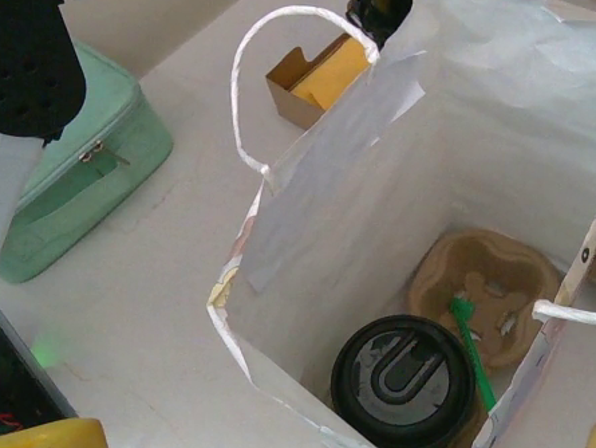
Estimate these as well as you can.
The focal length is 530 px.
The white paper bag at pixel (316, 224) is how far from the cardboard carrier at pixel (489, 286), in metres? Tell me briefly. -> roughly 0.232 m
The green stirrer at pixel (482, 377) is how far from the black-lidded cup at pixel (405, 381), in metres? Tell me briefly. -> roughly 0.056 m
The surface at (449, 133) is how far from the surface at (382, 107), in metres? Tell me briefly. -> roughly 0.095 m
The surface at (197, 338) is how far from the surface at (237, 180), in metres? Tell me briefly. -> roughly 0.189 m
The surface at (591, 348) is how far from the surface at (293, 294), in metres? Tell me briefly. -> roughly 0.271 m
